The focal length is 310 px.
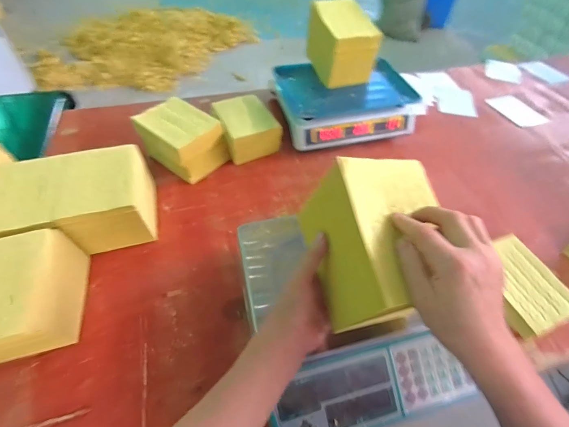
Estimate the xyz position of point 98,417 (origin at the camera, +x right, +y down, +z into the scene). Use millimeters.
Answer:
(-254, 281, 449)

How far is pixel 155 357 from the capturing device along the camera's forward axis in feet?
1.601

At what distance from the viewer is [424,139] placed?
0.783m

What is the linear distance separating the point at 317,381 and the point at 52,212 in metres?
0.481

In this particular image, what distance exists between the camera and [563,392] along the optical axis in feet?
3.908

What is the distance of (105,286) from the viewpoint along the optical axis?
570 millimetres

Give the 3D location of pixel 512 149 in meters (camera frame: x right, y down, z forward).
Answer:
(0.596, -0.169, 0.774)

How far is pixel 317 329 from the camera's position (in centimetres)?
35.6

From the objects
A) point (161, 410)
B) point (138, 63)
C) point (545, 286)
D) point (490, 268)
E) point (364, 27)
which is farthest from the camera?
point (138, 63)

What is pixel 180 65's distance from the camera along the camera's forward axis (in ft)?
8.513

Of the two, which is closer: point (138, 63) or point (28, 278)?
point (28, 278)

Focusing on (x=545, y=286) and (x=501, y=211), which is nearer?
(x=545, y=286)

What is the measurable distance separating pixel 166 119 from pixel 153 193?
162 millimetres

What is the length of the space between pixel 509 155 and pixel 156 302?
2.783ft

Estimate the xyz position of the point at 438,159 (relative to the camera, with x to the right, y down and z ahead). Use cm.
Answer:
(37.6, -13.2, 73.5)

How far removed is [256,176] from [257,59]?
2.281 metres

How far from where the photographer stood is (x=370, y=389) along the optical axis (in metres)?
0.401

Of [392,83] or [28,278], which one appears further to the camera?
[392,83]

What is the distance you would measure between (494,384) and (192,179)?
631 mm

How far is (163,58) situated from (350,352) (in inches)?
109.45

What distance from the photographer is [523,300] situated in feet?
1.617

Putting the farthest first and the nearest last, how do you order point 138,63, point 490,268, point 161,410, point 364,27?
point 138,63, point 364,27, point 161,410, point 490,268

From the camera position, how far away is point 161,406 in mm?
450
